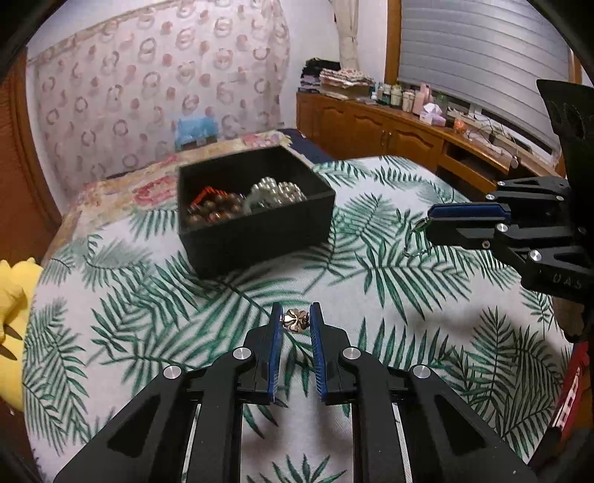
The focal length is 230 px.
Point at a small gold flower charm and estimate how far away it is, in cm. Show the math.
Position in the image: (295, 321)
Edge pixels: (295, 309), (295, 333)
Size in pixels = 333 - 309 = 24 px
Physical size: about 1.4 cm
Depth = focal length * physical size / size in pixels = 230 * 1.4 / 24 = 13.4 cm
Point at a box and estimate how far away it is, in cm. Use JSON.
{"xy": [256, 212], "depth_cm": 16.1}
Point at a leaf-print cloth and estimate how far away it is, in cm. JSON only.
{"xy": [130, 297], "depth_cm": 16.8}
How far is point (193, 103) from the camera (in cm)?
147.7
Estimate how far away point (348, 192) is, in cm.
28.9
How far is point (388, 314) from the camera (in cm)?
16.8
